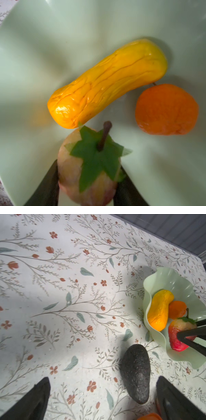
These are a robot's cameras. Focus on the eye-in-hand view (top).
(1) Check: the strawberry at (68, 160) lies to the left of the end effector? Answer yes or no.
Solution: Yes.
(2) sideways and vertical correction to aim the gripper at the wrinkled yellow cob at (107, 83) (inches)?
Solution: Right: 0.7 in / up: 2.2 in.
(3) What is the up/down distance the TCP must travel in the tool frame to align with the strawberry at (68, 160) (inches)?
Solution: Up: 1.0 in.
(4) How far ahead along the tool axis is the wrinkled yellow cob at (107, 83) from the TCP (inches)?
Solution: 1.3 in.
